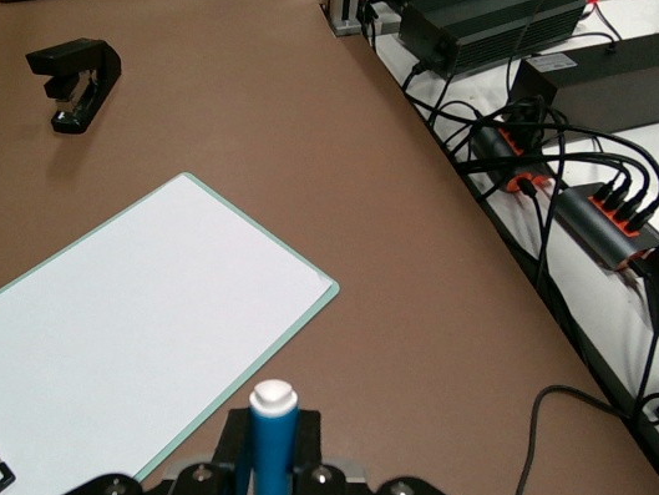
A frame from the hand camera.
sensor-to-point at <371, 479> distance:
34 centimeters
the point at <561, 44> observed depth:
74 centimeters
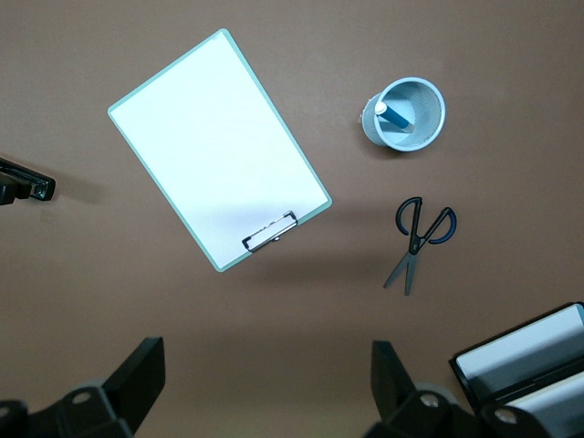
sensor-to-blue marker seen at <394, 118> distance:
47 centimeters
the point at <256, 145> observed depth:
54 centimeters
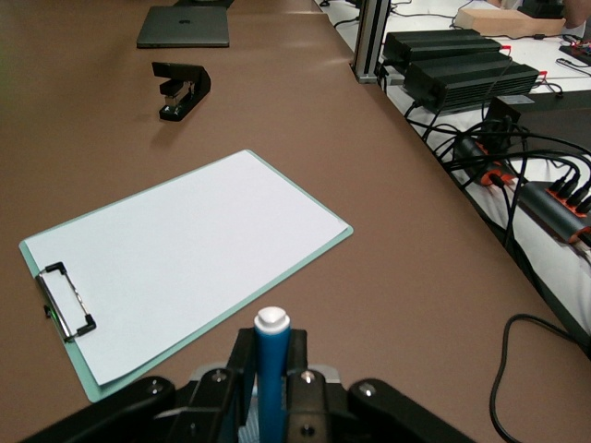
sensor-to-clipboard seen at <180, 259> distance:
38 centimeters
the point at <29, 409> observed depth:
27 centimeters
